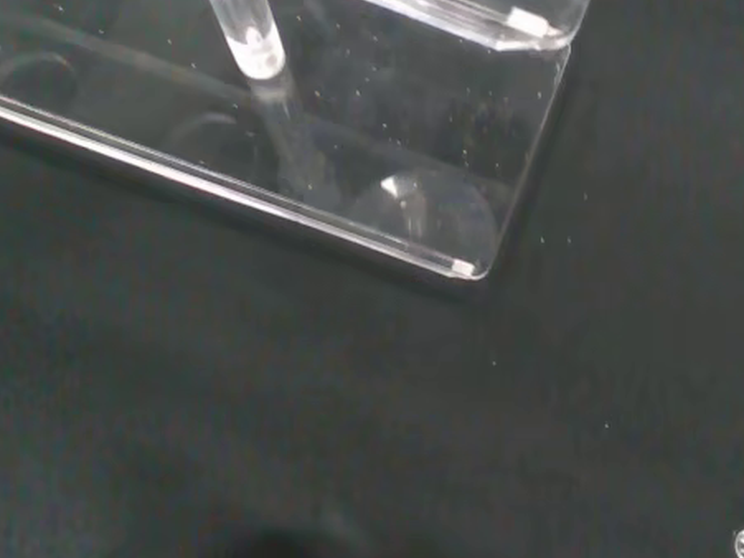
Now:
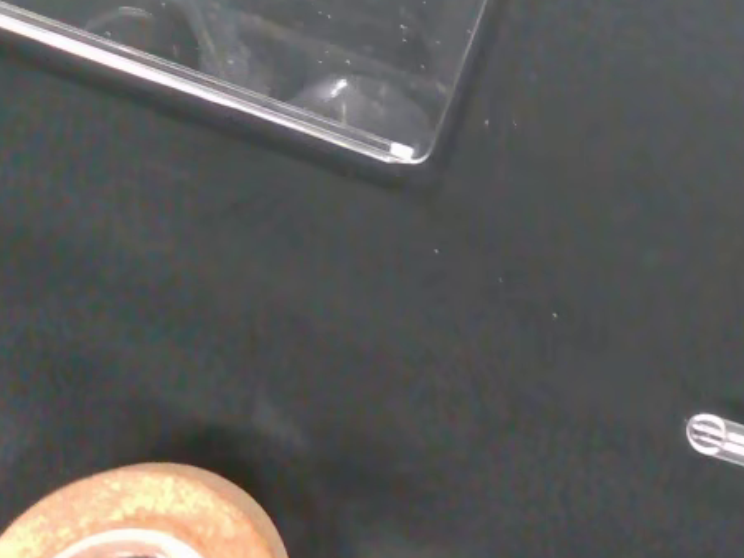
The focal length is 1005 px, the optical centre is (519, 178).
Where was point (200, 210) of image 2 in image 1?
[278, 323]
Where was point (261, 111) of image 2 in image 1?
[335, 230]
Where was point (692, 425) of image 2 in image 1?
[740, 539]
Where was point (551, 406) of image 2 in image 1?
[602, 516]
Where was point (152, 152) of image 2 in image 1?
[236, 269]
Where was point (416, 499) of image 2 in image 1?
out of view
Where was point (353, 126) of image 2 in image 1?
[419, 243]
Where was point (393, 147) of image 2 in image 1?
[455, 264]
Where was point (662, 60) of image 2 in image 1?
[708, 180]
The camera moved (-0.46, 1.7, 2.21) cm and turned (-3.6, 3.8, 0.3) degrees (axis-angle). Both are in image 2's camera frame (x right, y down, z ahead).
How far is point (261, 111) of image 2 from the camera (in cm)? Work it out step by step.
In image 1: (335, 230)
Lens distortion: small
With the camera's turn undone = (335, 230) rotated by (3.6, -3.8, -0.3) degrees = (266, 168)
Parallax in y = 168 - 111 = 57 px
Pixels from centre = 168 - 178 = -10 px
Depth = (focal length * move down - pixels from centre * move ahead) / parallax = (1005 * 1.7 - (-10) * 2.21) / 57 = (1708.5 - (-22.1)) / 57 = 1730.6 / 57 = 30.4 cm
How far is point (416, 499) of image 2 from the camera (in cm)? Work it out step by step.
In image 1: out of view, so can't triangulate
Estimated depth ≈ 29.0 cm
